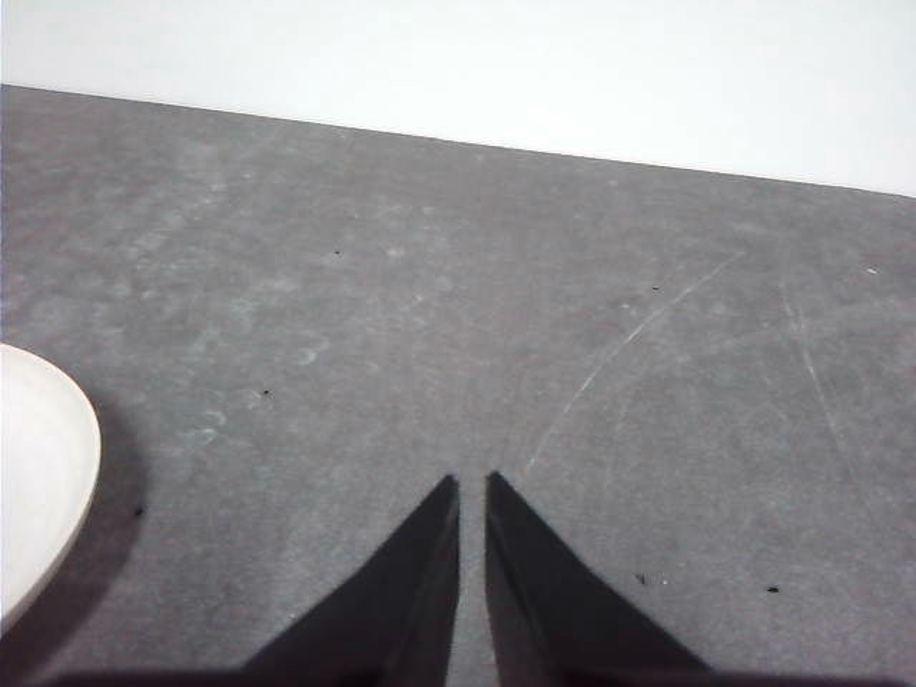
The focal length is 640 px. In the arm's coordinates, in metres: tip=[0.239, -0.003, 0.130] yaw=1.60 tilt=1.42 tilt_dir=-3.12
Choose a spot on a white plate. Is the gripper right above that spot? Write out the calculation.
White plate: at (42, 480)
Where the gripper would land: below the picture
Error right in the picture ≈ -0.159 m
Error up in the picture ≈ 0.097 m
Picture right, in the arm's axes = (cos(yaw), sin(yaw)) = (cos(1.60), sin(1.60)) = (-0.029, 1.000)
Picture up, in the arm's axes = (-sin(yaw), cos(yaw)) = (-1.000, -0.029)
Move = error right * picture right + error up * picture up = -0.159 * (-0.029, 1.000) + 0.097 * (-1.000, -0.029) = (-0.092, -0.162) m
Goal = tip + move = (0.239, -0.003) + (-0.092, -0.162) = (0.147, -0.165) m
Length of the move = sqrt((-0.092)^2 + (-0.162)^2) = 0.186 m
Lined up (within 0.02 m)? 0.186 >= 0.02, so no
